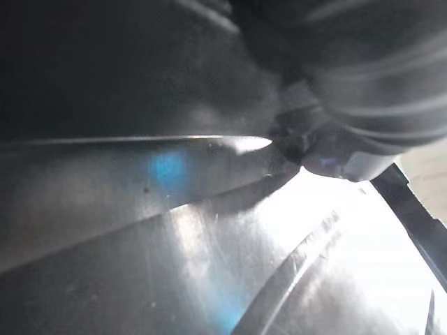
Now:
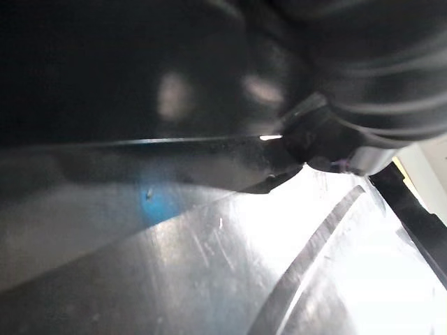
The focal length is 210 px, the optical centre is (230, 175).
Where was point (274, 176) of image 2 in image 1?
moved
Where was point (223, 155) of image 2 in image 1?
moved
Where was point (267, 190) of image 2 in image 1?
moved
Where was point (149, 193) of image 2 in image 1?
moved
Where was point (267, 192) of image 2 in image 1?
moved
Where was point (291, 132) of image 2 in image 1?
on the gripper
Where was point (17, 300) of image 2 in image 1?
on the gripper
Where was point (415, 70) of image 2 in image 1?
on the gripper
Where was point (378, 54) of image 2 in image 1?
on the gripper
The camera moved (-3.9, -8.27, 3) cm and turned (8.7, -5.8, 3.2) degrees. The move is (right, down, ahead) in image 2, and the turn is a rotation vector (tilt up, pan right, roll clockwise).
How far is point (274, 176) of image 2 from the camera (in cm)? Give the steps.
In image 1: it moved, so can't triangulate
Depth ≈ 9.3 cm
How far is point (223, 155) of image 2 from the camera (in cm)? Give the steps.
In image 1: it moved, so can't triangulate
Depth ≈ 7.9 cm
